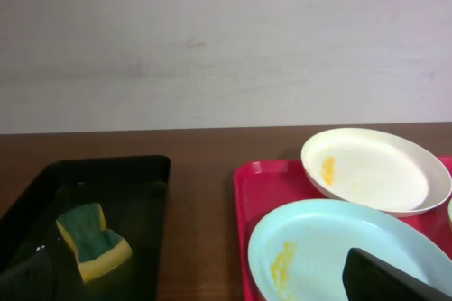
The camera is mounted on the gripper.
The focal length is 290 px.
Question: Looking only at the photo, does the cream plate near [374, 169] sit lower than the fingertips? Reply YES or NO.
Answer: NO.

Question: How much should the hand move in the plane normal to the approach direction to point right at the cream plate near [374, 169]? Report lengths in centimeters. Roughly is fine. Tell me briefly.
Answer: It's 25 cm to the right and 13 cm down.

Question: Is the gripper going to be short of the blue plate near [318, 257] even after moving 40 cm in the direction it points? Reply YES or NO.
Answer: NO

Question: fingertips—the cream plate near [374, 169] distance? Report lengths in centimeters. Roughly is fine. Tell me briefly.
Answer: 42 cm, roughly.

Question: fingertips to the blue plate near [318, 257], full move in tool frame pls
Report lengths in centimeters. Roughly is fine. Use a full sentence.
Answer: It's 12 cm to the right, 15 cm down and 16 cm forward in the gripper's frame.

